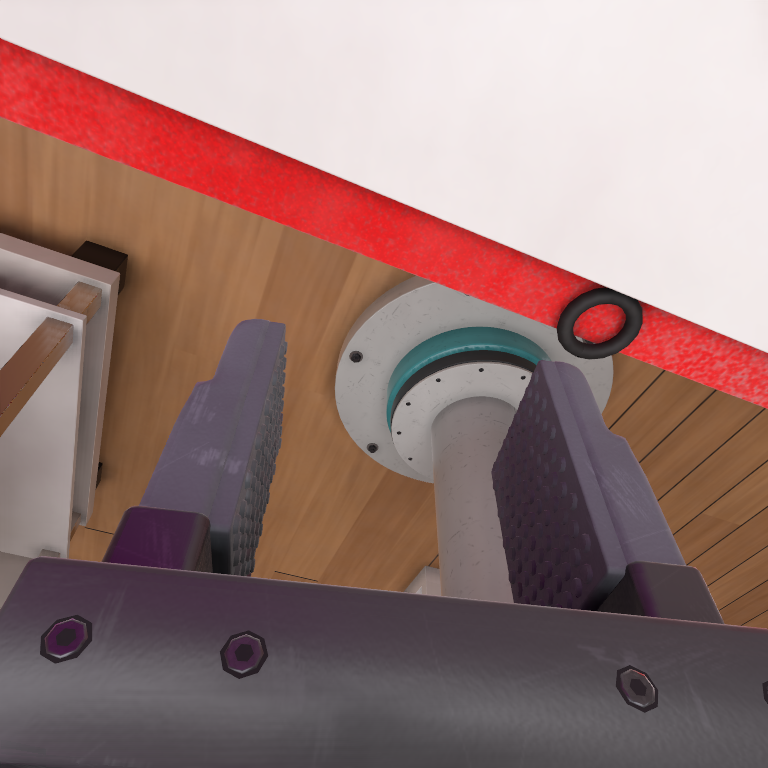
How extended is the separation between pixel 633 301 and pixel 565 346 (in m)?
0.056

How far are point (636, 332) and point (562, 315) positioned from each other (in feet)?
0.186

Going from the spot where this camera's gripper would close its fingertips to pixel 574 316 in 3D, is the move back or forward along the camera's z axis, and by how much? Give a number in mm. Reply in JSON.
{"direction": "forward", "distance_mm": 269}

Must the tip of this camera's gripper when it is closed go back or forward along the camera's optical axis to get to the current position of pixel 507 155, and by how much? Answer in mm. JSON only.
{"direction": "forward", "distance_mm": 195}

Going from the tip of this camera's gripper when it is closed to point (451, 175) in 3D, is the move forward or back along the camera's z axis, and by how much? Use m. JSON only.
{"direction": "forward", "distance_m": 0.203}

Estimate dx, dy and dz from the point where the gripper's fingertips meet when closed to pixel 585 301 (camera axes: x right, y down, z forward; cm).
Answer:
(13.9, -6.3, 26.2)

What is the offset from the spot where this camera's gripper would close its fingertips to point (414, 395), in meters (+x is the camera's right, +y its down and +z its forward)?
(0.050, 0.015, 0.839)

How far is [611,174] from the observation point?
0.332 meters

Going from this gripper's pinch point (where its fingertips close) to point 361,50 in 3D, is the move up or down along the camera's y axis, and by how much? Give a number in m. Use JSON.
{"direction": "up", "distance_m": 0.181}

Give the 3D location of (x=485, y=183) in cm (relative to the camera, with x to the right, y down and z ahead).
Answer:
(6.2, -12.2, 33.7)

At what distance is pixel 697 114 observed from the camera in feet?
1.018

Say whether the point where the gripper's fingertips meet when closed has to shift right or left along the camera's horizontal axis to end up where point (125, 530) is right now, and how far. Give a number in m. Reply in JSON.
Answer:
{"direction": "left", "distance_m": 0.037}

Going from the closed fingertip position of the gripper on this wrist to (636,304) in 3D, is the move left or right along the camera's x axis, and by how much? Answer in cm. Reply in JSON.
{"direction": "right", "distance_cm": 17.6}

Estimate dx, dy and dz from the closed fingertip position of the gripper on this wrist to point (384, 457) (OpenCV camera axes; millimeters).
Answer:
(-3, 155, 1080)

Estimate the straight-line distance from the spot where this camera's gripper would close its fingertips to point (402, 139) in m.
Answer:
0.240

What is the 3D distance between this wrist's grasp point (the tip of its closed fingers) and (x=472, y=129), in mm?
244

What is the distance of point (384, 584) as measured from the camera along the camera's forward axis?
1629 mm

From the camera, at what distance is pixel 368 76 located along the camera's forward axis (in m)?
0.301

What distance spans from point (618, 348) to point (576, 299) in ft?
0.181

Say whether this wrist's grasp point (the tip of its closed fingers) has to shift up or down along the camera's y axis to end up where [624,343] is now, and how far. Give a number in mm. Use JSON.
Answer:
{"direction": "up", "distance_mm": 35}
